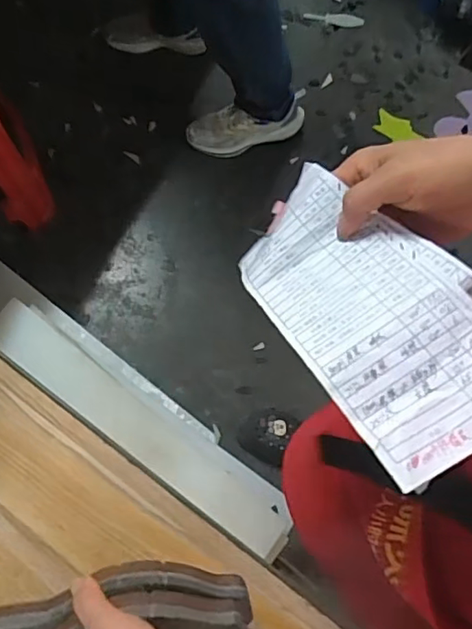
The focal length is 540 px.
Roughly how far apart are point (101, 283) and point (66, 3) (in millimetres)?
699

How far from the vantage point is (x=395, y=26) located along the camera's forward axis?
149.8 centimetres

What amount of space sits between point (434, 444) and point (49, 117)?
117.0 centimetres

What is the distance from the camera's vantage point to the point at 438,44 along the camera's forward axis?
4.947 ft

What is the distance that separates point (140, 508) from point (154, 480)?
0.088 ft

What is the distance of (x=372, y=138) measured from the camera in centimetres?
147.7

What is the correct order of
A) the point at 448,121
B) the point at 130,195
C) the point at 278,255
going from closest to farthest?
the point at 278,255 → the point at 130,195 → the point at 448,121

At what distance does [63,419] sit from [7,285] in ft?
2.094

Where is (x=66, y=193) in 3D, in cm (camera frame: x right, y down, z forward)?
(-39.8, -28.6, 119.0)

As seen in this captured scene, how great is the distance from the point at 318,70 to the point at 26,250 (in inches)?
36.22

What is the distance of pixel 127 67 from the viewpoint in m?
1.374

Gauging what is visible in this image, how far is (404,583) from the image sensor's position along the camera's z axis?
50.1 cm

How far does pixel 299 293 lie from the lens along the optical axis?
1.196ft

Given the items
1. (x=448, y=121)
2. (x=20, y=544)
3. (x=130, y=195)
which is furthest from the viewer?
(x=448, y=121)

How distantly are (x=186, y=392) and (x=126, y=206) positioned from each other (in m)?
0.455

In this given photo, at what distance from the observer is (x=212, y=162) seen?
4.358ft

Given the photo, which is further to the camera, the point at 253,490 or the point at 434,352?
the point at 253,490

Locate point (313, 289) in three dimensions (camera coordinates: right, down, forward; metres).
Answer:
(0.047, -0.018, 0.362)

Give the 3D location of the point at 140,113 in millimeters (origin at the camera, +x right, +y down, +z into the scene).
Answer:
(-287, -601, 1529)

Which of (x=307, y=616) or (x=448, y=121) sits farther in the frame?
(x=448, y=121)

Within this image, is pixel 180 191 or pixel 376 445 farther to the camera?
pixel 180 191

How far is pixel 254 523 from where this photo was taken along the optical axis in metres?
0.898

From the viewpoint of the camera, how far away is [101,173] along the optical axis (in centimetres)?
123.4
